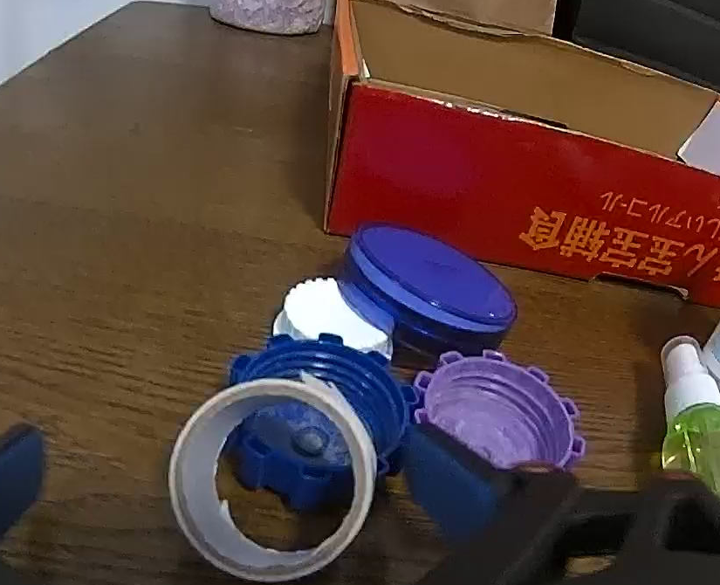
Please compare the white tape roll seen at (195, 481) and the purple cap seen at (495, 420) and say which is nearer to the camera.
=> The white tape roll, I think.
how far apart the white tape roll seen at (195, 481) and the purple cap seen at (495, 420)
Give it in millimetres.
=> roughly 91 millimetres
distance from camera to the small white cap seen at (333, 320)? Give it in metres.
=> Somewhere near 0.209 metres.
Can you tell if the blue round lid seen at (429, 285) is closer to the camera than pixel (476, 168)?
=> Yes
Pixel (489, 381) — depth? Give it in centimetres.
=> Approximately 19.8 centimetres.
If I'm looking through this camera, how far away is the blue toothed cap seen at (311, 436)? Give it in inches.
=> The blue toothed cap seen at (311, 436) sits about 6.4 inches away.
